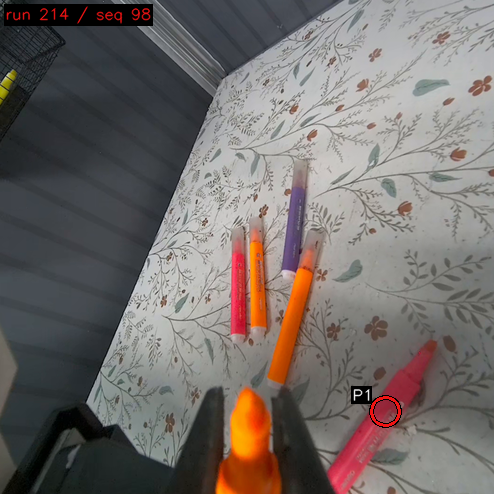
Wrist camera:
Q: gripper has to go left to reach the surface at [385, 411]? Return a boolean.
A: False
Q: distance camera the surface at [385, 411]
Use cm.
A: 19.4
